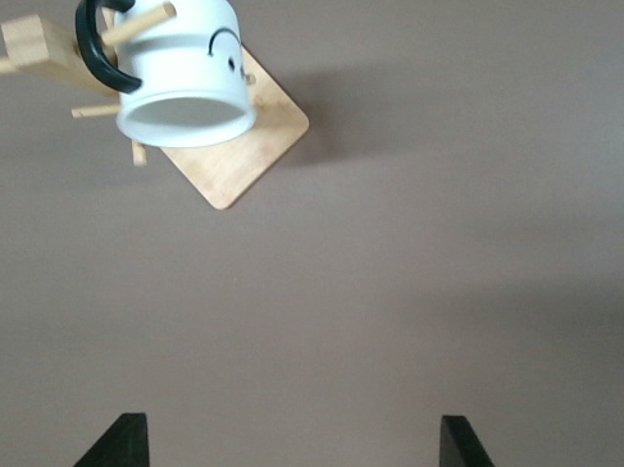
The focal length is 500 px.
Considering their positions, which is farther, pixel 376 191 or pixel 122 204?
pixel 122 204

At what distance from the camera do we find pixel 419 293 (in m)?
0.602

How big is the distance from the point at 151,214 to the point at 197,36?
36.7 cm

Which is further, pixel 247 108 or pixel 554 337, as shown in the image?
pixel 554 337

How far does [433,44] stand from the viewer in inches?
22.64

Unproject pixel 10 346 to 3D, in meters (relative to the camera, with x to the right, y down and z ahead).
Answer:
(-0.428, 0.160, 0.705)

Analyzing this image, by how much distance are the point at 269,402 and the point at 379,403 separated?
0.475ft

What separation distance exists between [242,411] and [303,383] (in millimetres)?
93

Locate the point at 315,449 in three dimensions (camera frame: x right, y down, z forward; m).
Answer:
(0.005, 0.286, 0.642)

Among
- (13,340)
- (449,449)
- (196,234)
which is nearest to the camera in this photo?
(449,449)

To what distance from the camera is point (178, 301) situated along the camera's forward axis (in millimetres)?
656

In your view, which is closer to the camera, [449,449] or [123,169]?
[449,449]

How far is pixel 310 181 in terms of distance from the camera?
24.13 inches

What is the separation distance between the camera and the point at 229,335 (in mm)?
648

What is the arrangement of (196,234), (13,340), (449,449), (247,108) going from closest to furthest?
(449,449), (247,108), (196,234), (13,340)

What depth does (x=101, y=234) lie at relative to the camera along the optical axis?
26.23 inches

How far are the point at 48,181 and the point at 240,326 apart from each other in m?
0.324

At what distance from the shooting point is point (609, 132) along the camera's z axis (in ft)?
1.808

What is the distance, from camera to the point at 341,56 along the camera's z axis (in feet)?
1.948

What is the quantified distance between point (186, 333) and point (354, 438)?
10.23 inches

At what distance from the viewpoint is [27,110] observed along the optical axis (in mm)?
669

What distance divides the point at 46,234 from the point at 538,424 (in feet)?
2.249

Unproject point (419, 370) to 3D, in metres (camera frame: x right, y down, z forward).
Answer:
(0.134, 0.171, 0.610)
